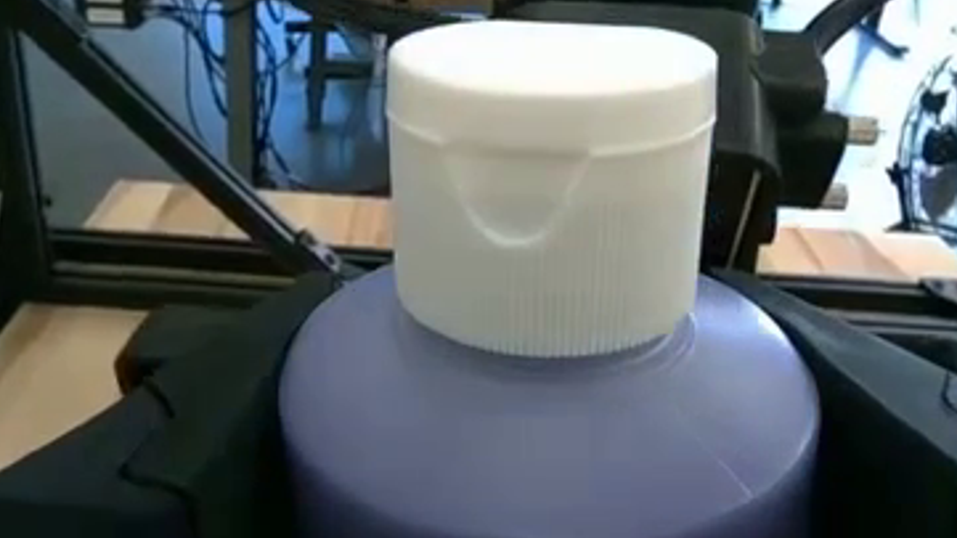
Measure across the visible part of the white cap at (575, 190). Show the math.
Actual size ≈ 2.5 cm
Opposite edges: (390, 182), (702, 196)
Size in the image = sqrt((702 - 390)^2 + (196 - 182)^2) = 312 px
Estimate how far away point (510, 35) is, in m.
0.073
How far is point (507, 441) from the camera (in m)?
0.065
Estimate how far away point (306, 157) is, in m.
2.576
